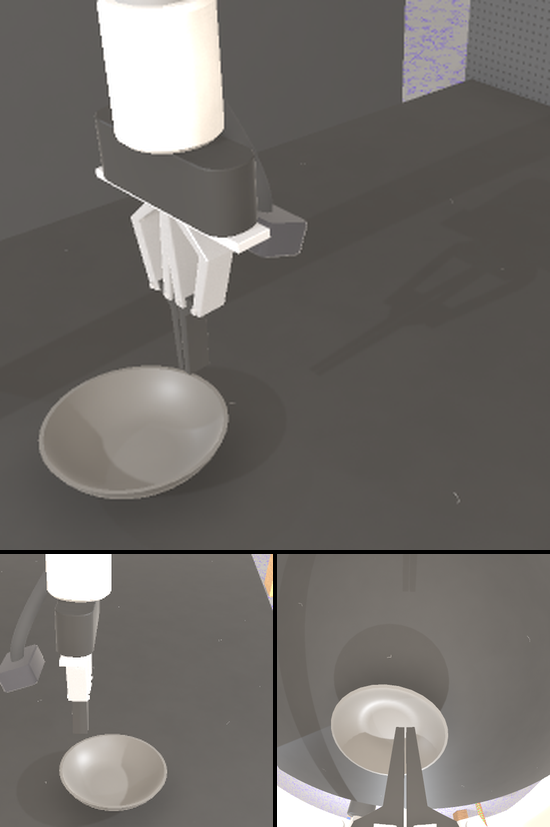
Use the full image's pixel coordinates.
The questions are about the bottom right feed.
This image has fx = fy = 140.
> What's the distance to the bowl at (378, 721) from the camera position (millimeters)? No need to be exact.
About 152 mm
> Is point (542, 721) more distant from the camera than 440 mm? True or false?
False
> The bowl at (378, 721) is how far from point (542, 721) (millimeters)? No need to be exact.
About 297 mm
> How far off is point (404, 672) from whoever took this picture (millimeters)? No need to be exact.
About 137 mm
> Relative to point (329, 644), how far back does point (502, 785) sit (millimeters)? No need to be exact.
About 129 mm
